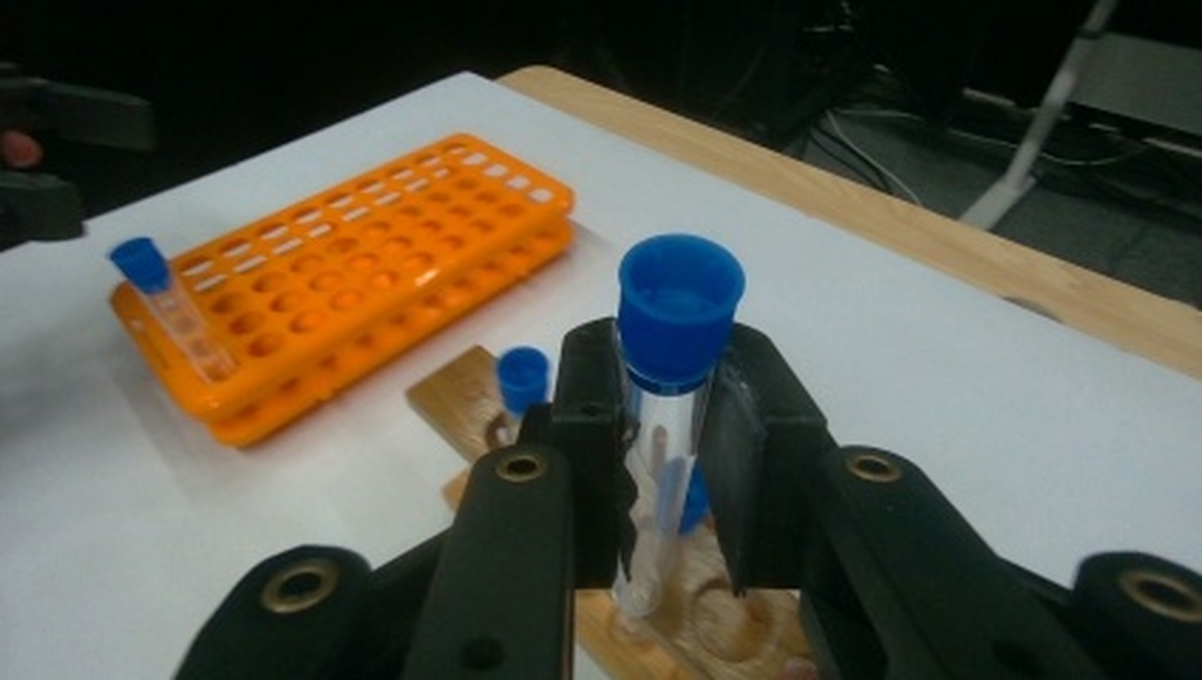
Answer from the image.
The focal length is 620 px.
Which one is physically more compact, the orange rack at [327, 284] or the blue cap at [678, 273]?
blue cap

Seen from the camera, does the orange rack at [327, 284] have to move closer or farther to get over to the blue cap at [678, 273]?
closer

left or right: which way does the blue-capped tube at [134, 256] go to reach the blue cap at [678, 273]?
right

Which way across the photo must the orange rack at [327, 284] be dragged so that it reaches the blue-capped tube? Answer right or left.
left

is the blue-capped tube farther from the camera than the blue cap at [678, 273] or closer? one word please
farther

